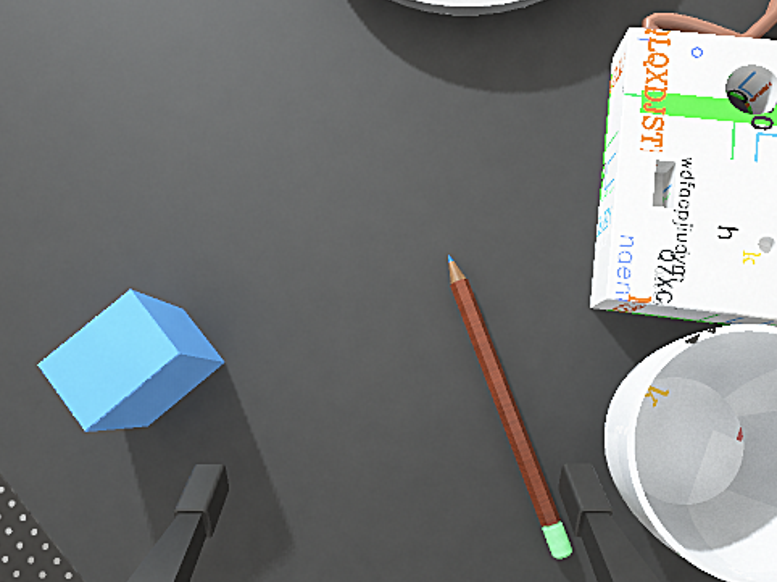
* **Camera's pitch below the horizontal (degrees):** 78
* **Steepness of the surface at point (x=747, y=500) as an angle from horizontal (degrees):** 66
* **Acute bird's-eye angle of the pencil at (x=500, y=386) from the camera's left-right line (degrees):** 71
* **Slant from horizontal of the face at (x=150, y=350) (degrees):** 0
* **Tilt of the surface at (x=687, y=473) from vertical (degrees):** 90
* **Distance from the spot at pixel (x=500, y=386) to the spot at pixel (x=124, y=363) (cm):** 12
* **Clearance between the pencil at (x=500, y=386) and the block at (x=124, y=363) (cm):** 9
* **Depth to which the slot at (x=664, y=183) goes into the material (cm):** 1
